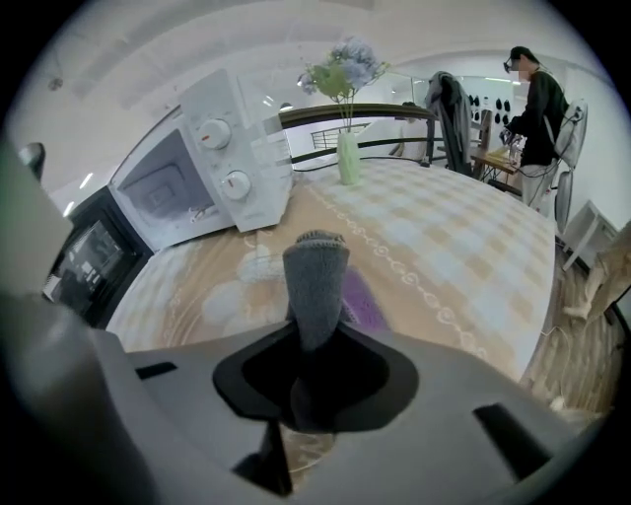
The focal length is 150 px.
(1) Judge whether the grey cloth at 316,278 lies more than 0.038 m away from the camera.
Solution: yes
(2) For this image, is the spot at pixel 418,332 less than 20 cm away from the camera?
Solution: yes
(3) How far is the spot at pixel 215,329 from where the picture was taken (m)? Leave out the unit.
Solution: 0.132
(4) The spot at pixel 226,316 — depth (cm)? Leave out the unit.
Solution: 14.3
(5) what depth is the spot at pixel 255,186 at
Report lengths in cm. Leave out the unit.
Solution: 20.0
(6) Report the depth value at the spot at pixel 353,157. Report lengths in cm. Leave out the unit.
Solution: 31.5
